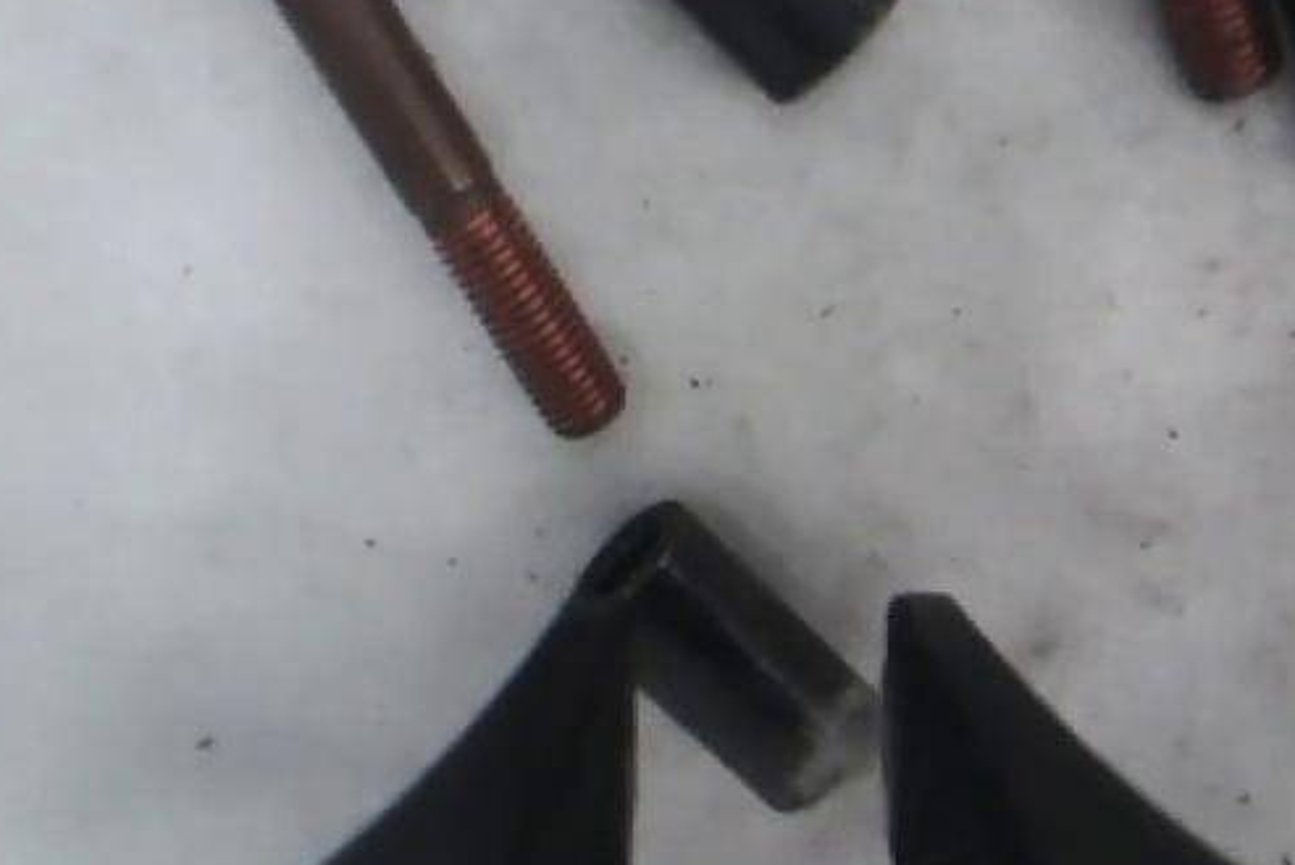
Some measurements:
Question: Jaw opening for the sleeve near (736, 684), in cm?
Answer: 1.7 cm

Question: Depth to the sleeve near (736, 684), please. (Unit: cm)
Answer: 13.8 cm

